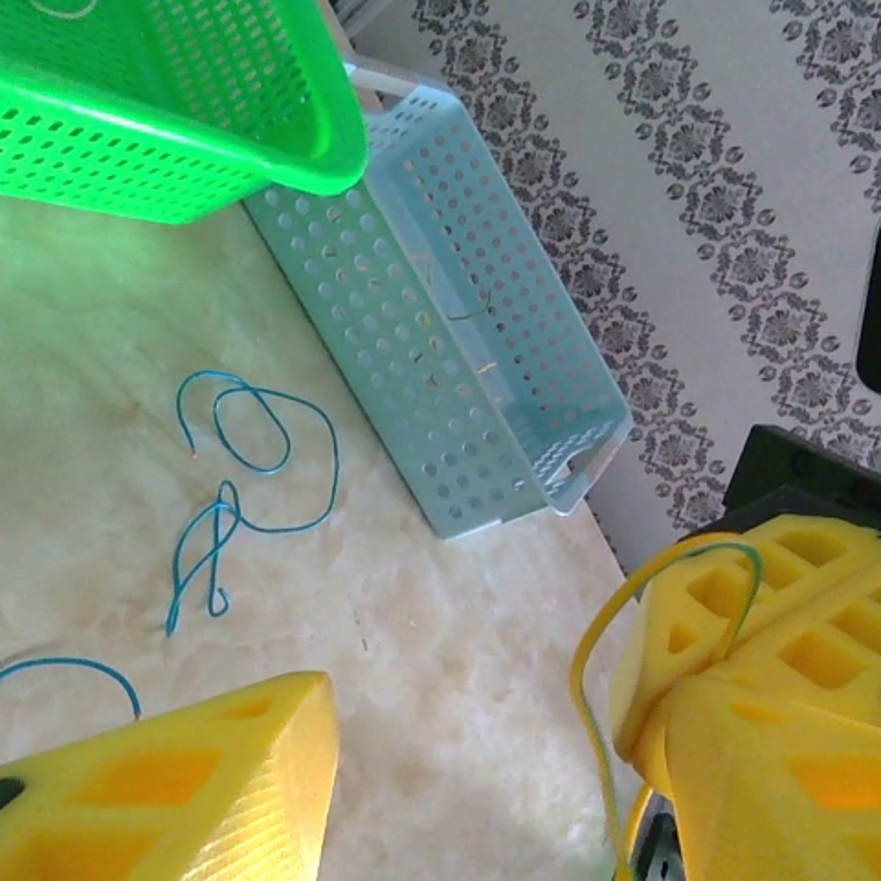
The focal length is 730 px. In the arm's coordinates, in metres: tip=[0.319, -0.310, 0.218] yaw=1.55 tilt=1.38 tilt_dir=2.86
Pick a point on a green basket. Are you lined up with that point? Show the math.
Green basket: at (160, 72)
Spot straight below the gripper: left of the image
Offset right in the image ≈ -0.083 m (measured in the arm's xy plane; from this camera angle, the point appears right of the landing spot)
Offset up in the image ≈ 0.374 m
Image right, in the arm's axes = (cos(yaw), sin(yaw)) = (cos(1.55), sin(1.55)) = (0.021, 1.000)
Image up, in the arm's axes = (-sin(yaw), cos(yaw)) = (-1.000, 0.021)
Move = offset right * image right + offset up * image up = -0.083 * (0.021, 1.000) + 0.374 * (-1.000, 0.021) = (-0.376, -0.075) m
Target = tip + move = (0.319, -0.310) + (-0.376, -0.075) = (-0.057, -0.385) m
Length of the move = sqrt((-0.376)^2 + (-0.075)^2) = 0.383 m
Lined up (within 0.02 m)? 0.383 >= 0.02, so no
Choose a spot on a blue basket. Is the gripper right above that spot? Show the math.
Blue basket: at (465, 377)
Spot straight below the gripper: left of the image
Offset right in the image ≈ 0.114 m
Offset up in the image ≈ 0.261 m
Image right, in the arm's axes = (cos(yaw), sin(yaw)) = (cos(1.55), sin(1.55)) = (0.021, 1.000)
Image up, in the arm's axes = (-sin(yaw), cos(yaw)) = (-1.000, 0.021)
Move = offset right * image right + offset up * image up = 0.114 * (0.021, 1.000) + 0.261 * (-1.000, 0.021) = (-0.259, 0.119) m
Target = tip + move = (0.319, -0.310) + (-0.259, 0.119) = (0.060, -0.191) m
Length of the move = sqrt((-0.259)^2 + 0.119^2) = 0.285 m
Lined up (within 0.02 m)? 0.285 >= 0.02, so no
